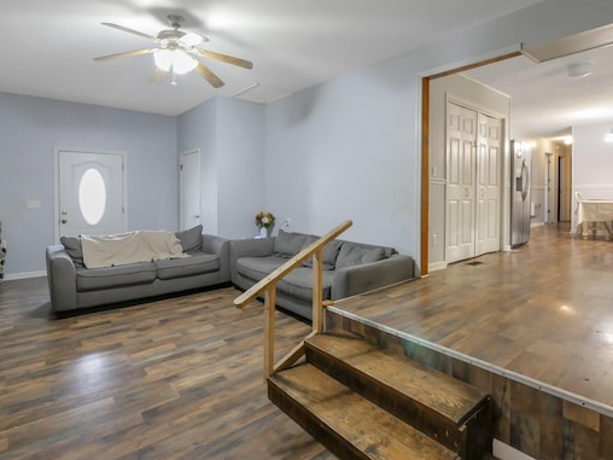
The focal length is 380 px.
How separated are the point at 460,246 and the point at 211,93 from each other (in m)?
4.20

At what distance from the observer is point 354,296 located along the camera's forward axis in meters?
3.43

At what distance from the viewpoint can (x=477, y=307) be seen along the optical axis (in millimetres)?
3040

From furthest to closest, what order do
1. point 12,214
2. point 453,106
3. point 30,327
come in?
point 12,214 → point 453,106 → point 30,327

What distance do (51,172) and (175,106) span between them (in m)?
2.21

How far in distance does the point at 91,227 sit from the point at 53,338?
3.46 m

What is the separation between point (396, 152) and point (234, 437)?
10.7ft

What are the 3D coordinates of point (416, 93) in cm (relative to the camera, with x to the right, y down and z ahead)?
(115, -141, 399)

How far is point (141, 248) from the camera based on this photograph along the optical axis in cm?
486

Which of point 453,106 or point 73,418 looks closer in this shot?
point 73,418

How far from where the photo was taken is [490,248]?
587 cm

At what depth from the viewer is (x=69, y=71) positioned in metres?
4.72

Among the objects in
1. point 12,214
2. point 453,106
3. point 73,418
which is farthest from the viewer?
point 12,214

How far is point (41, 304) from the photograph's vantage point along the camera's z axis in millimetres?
4459

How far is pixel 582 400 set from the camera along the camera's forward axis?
1654 mm

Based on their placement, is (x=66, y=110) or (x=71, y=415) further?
(x=66, y=110)

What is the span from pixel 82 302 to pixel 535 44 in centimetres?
491

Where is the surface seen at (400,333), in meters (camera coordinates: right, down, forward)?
(0.62, 0.69, 2.50)

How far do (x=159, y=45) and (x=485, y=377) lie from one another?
3.82 m

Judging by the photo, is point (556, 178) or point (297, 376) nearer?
point (297, 376)

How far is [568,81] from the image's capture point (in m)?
5.23

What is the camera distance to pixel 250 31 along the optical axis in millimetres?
3616

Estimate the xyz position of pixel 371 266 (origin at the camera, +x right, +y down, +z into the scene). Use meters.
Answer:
(0.63, 0.35, 3.67)
